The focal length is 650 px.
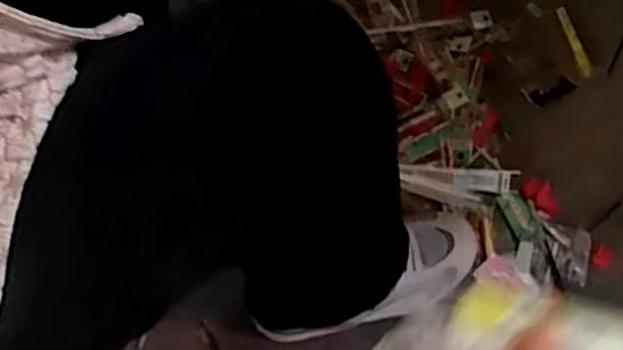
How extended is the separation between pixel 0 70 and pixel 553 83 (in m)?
0.656

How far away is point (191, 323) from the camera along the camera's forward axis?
0.709m

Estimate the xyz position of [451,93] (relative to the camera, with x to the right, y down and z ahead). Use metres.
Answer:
(0.173, -0.100, 0.781)

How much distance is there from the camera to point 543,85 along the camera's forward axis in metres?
0.799

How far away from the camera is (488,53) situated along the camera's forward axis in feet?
2.707

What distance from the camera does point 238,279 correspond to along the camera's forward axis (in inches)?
28.22

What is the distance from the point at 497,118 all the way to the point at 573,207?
0.467 ft

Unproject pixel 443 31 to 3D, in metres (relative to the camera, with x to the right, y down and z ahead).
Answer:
(0.169, -0.183, 0.809)

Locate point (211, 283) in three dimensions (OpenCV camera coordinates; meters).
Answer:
(-0.103, 0.115, 0.712)

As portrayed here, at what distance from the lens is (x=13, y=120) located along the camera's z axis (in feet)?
1.066

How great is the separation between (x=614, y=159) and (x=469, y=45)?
23.2cm

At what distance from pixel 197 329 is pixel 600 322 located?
0.501 metres

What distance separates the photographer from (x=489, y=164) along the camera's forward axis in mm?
752

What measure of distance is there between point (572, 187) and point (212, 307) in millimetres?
439

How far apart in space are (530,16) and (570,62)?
0.091m

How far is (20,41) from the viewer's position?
1.153 ft

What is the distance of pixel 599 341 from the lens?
0.936 ft

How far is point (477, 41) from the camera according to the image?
832 millimetres
